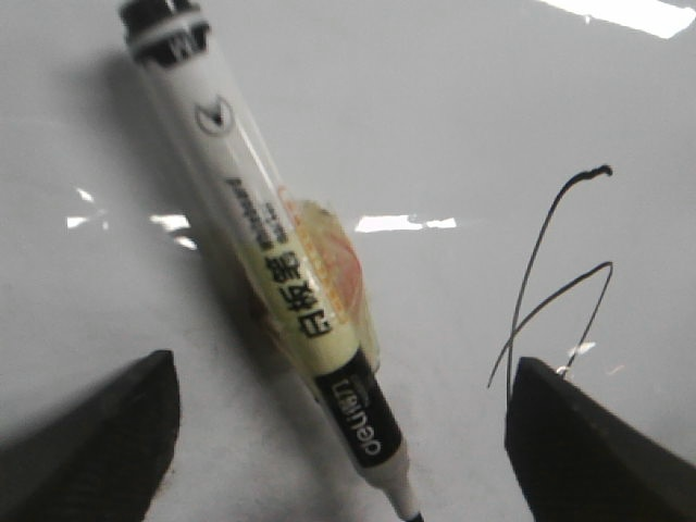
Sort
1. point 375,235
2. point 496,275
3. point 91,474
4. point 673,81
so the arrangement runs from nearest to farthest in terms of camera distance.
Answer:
point 91,474
point 375,235
point 496,275
point 673,81

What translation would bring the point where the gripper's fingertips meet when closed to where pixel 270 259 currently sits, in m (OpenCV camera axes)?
(-0.016, -0.029, -0.006)

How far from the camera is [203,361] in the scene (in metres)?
0.132

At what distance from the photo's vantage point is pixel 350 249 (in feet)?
0.464

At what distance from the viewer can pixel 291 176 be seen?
0.136m

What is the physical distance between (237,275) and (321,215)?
0.084 feet

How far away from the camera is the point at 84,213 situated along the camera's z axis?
0.115 meters

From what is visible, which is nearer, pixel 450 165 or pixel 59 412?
pixel 59 412

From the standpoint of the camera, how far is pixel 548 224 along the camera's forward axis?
186 millimetres

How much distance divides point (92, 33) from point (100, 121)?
0.69 inches

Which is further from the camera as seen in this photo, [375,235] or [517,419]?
[375,235]

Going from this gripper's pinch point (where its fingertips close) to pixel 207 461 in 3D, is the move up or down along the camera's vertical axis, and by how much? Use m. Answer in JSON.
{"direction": "down", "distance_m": 0.023}

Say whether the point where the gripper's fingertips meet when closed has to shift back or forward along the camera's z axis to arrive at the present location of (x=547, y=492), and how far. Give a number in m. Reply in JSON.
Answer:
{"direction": "back", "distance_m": 0.019}

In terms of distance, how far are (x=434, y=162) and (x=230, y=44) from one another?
0.067m

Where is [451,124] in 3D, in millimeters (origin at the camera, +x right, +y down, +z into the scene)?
(31, -34, 160)

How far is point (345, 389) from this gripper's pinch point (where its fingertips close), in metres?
0.006

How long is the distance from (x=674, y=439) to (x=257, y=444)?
0.188 meters

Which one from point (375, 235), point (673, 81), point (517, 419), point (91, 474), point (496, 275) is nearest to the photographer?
point (91, 474)

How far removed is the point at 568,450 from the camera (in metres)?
0.090

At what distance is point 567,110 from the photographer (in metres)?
0.183

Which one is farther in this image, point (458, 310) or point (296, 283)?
point (458, 310)

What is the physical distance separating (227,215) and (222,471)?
70 mm

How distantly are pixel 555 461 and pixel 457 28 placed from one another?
117 mm

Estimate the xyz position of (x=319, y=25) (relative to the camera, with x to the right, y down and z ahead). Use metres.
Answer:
(-0.007, -0.053, 0.134)

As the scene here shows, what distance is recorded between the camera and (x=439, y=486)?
0.558 ft

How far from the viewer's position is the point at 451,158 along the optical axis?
0.530 ft

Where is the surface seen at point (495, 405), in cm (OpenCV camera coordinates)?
(4.9, 5.6, 18.1)
